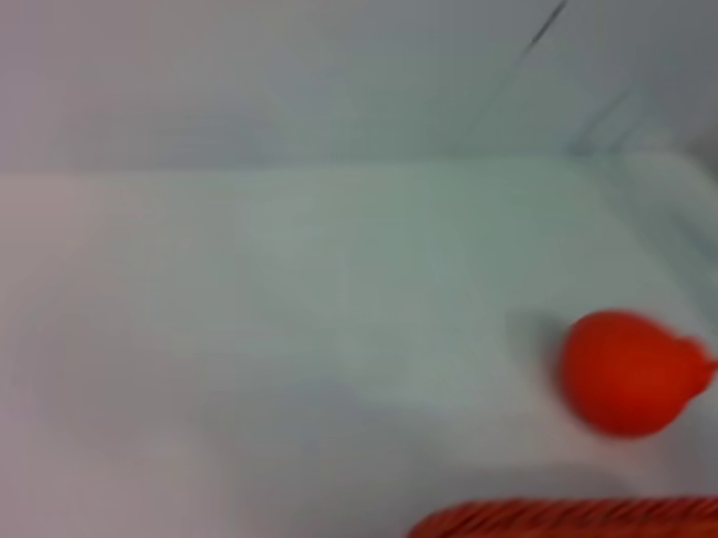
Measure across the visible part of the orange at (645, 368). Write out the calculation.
Actual size: about 7.6 cm
Opposite edges: (615, 437), (664, 327)
Apparent size = sqrt((664 - 615)^2 + (437 - 327)^2) = 120 px
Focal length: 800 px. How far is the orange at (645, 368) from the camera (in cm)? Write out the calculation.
Distance from the camera = focal length * actual size / apparent size = 800 * 7.6 / 120 = 50.7 cm
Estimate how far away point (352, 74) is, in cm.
51.0
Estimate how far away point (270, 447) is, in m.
0.378
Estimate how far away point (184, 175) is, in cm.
48.8
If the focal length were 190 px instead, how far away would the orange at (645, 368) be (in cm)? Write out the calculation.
Distance from the camera = focal length * actual size / apparent size = 190 * 7.6 / 120 = 12.0 cm
